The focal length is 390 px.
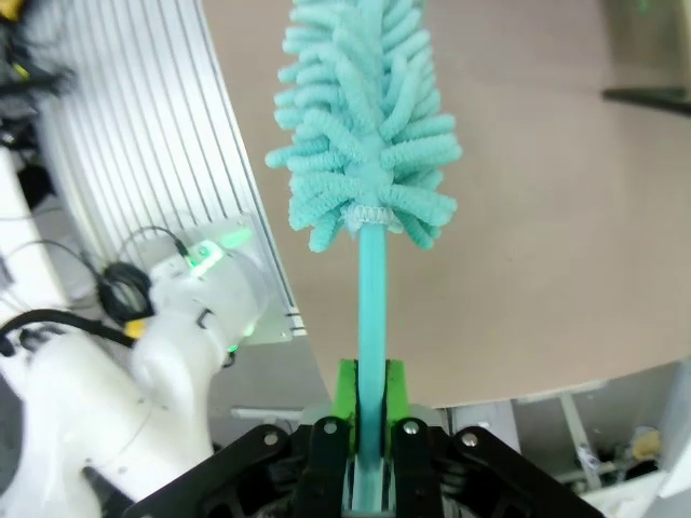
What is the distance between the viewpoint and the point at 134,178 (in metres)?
0.593

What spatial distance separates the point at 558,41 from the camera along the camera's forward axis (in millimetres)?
298

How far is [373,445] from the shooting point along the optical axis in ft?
0.395

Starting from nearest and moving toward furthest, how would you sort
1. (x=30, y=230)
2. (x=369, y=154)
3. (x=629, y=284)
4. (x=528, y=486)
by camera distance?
(x=528, y=486)
(x=369, y=154)
(x=629, y=284)
(x=30, y=230)

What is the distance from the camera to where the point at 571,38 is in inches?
11.52

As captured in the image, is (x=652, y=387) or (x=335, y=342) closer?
(x=335, y=342)

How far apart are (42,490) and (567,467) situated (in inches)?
92.97

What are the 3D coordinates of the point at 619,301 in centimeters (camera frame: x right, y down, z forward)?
(35.5, 4.3, 41.5)

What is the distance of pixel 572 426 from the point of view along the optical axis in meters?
1.331

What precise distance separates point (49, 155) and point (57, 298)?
285 millimetres

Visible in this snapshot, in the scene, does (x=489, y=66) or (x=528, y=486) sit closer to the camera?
(x=528, y=486)

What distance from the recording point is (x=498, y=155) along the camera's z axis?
36.6 centimetres

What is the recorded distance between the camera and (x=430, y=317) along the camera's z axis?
468 millimetres

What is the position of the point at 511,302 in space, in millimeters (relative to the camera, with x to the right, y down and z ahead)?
(202, 41, 441)

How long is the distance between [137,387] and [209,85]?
42.1cm

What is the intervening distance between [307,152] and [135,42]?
0.568 metres

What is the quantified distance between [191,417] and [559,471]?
86.62 inches

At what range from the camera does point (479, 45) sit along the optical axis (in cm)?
31.7

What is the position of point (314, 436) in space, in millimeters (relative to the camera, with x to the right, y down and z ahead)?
(-8, 46, 99)

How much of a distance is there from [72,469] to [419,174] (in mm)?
410

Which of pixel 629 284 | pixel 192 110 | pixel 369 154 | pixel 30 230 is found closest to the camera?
pixel 369 154

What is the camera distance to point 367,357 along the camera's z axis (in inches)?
4.93

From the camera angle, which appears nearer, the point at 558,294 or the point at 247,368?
the point at 558,294
